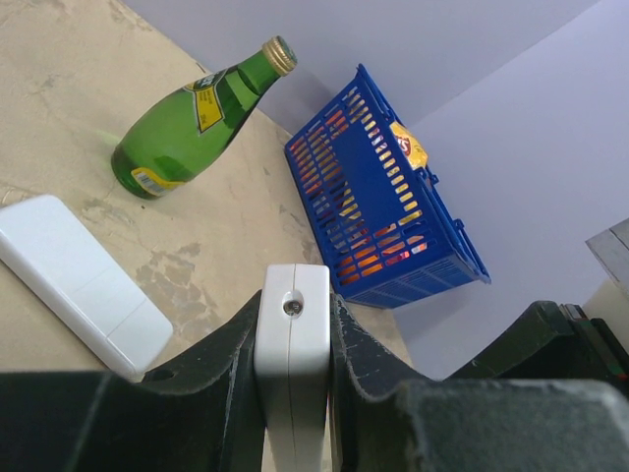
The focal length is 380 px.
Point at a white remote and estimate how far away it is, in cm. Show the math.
Pixel: (51, 251)
Edge pixels: (6, 206), (155, 355)
Size in pixels = √((155 − 6)² + (355 − 206)²) = 211 px
Physical size ≈ 13.1 cm
Depth = focal length × physical size ÷ size in pixels = 380 × 13.1 ÷ 211 = 23.6 cm
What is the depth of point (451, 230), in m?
0.520
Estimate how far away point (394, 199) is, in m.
0.578
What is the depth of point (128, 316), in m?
0.263
